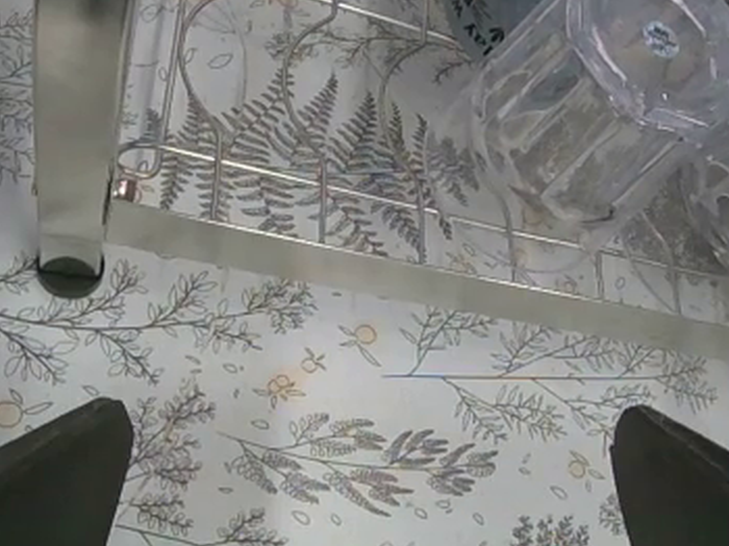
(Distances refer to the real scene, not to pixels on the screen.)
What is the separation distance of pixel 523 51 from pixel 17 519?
20.0 centimetres

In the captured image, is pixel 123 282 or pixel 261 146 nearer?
pixel 123 282

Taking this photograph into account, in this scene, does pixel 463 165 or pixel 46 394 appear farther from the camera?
pixel 463 165

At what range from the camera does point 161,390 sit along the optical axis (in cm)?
28.9

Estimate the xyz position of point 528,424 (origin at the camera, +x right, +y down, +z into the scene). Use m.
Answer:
(0.069, 0.064, 0.336)

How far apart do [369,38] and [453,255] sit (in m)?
0.111

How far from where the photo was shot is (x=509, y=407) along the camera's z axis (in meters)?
0.336

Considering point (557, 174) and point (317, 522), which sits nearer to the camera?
point (557, 174)

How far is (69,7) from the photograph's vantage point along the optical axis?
17.1 cm

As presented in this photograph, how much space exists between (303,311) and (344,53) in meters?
0.129

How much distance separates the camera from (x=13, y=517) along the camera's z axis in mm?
106

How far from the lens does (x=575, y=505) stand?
32.9 cm

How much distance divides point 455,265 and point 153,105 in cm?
14.2

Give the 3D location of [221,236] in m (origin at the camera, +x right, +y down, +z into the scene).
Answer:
(-0.043, -0.011, 0.245)

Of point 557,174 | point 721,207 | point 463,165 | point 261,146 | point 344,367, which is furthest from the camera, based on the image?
point 463,165

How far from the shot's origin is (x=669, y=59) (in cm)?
24.4

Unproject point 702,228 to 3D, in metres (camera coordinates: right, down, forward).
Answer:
(0.124, -0.016, 0.295)

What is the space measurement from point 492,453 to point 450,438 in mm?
19

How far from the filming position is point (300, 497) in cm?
29.1

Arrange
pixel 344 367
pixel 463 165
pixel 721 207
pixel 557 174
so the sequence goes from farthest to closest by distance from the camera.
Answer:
pixel 463 165
pixel 344 367
pixel 721 207
pixel 557 174

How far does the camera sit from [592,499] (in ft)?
1.093

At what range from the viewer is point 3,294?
0.282 meters

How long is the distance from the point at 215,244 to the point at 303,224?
0.088 m
